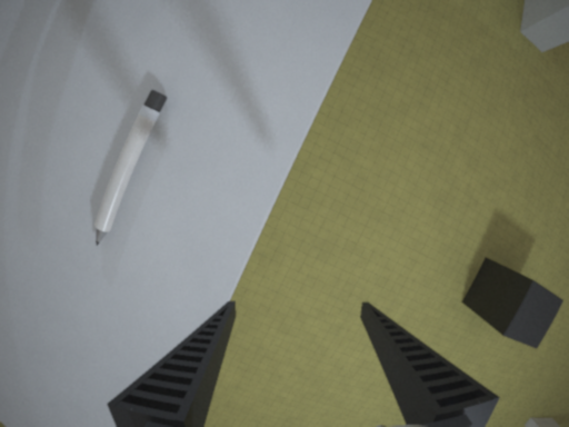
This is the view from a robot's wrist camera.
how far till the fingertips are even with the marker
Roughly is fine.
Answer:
61 millimeters
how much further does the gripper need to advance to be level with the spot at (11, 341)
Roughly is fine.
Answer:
77 millimeters
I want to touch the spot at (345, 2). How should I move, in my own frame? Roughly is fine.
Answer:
44 millimeters to the right, then 236 millimeters up, then 73 millimeters forward
